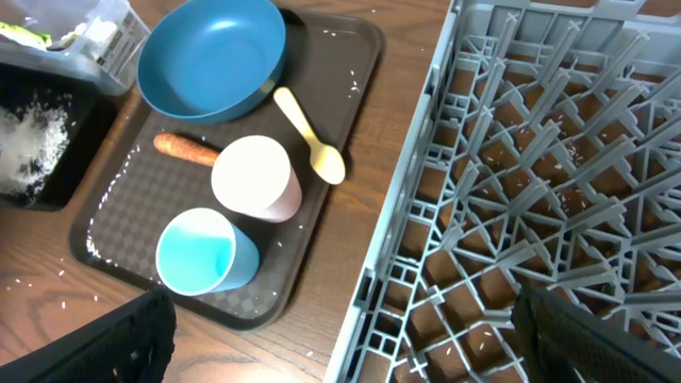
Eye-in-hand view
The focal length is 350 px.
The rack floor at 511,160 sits 0.365 meters from the camera.
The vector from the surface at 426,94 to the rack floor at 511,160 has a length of 0.134 meters.
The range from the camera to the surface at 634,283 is 0.304 meters.
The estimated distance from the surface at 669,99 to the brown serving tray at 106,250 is 0.643 meters.
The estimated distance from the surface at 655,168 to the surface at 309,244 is 0.353 meters.
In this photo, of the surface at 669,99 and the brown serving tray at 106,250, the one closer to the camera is the surface at 669,99.
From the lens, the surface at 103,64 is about 0.453 meters away.
